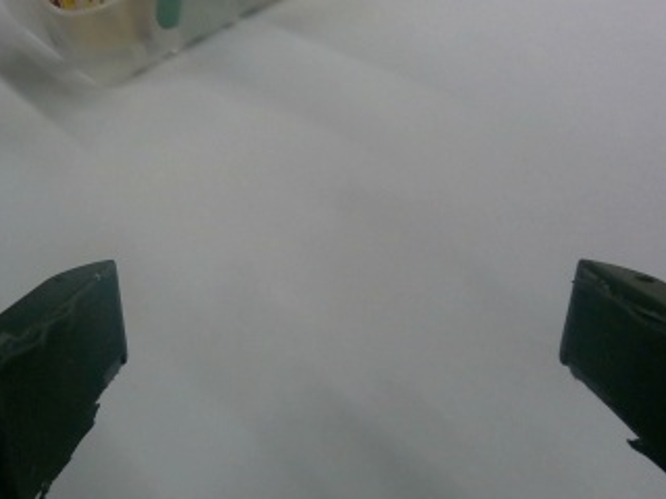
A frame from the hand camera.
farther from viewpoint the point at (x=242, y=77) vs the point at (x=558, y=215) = The point at (x=242, y=77).
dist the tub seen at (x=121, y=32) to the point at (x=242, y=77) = 7.3 cm.
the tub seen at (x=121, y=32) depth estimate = 25.3 cm.
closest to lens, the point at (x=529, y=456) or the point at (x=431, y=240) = The point at (x=529, y=456).
